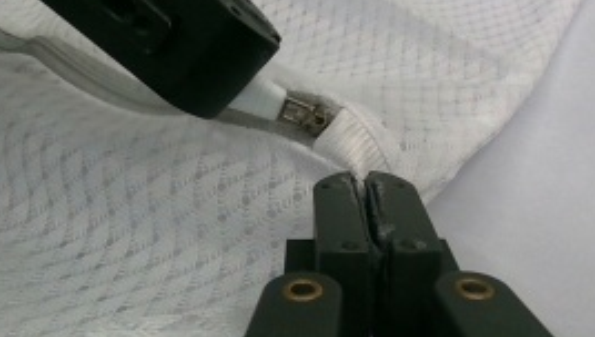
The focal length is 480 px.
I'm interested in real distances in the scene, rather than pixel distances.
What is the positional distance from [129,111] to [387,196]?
109mm

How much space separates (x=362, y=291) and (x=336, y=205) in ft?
0.068

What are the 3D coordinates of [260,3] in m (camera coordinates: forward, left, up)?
(0.236, 0.017, 0.078)

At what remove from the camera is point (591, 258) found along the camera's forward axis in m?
0.143

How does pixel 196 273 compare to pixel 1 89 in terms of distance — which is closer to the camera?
pixel 196 273

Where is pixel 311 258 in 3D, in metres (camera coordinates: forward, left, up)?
(0.086, -0.003, -0.016)

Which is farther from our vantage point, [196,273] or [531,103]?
[531,103]

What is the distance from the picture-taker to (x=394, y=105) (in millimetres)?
181

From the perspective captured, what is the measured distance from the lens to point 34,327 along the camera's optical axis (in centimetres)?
13.0

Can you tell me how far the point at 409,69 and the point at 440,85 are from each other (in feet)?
0.055

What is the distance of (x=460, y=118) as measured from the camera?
0.172 m

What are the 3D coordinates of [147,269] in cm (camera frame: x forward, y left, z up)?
(14.1, 4.3, -2.9)

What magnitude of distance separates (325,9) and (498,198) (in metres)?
0.121

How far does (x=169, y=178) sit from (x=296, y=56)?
0.301ft

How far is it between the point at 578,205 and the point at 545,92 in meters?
0.054

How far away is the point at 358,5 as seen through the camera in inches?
8.81

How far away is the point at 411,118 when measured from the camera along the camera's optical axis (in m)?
0.174

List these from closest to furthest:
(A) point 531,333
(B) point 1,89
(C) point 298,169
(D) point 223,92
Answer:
(A) point 531,333 → (D) point 223,92 → (C) point 298,169 → (B) point 1,89

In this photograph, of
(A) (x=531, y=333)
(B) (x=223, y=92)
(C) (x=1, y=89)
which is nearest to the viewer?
(A) (x=531, y=333)

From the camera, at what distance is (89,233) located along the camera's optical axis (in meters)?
0.151

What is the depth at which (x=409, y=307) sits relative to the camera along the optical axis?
74mm

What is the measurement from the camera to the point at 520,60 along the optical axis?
197 millimetres
